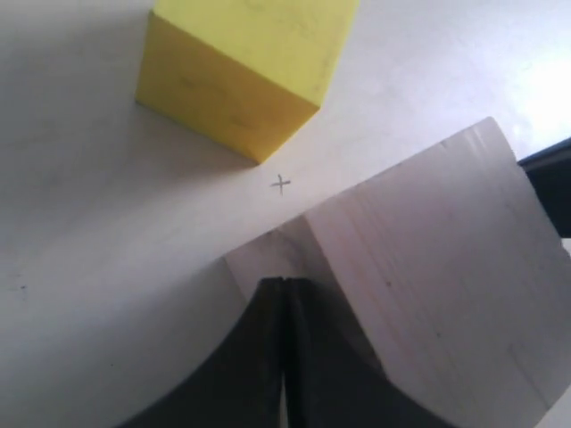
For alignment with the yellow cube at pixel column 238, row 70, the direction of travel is left.
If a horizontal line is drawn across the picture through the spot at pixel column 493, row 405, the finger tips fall above it.
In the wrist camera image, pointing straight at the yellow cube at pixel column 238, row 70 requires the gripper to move up.
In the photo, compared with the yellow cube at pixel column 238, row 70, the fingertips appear lower.
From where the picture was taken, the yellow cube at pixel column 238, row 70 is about 14 cm away.
